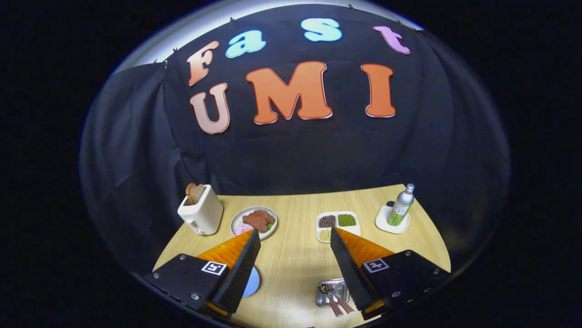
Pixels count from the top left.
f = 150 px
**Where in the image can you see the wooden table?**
291,264

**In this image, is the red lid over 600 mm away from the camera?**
There isn't a red lid in this view.

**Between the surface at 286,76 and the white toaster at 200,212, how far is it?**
About 693 mm apart.

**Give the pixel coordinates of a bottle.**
401,206

